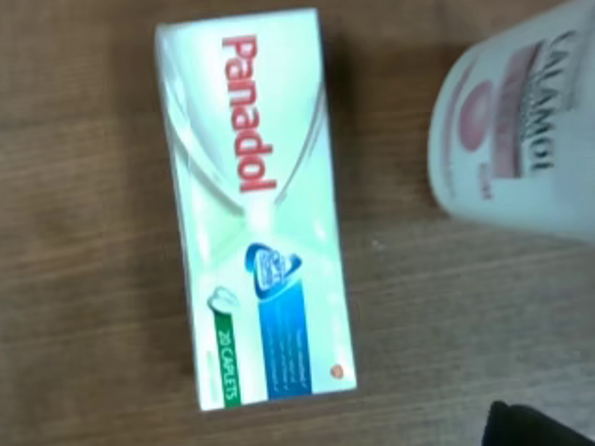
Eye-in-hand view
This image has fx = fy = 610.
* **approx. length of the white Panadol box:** 120 mm.
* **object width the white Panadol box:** 48 mm.
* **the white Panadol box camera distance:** 188 mm.
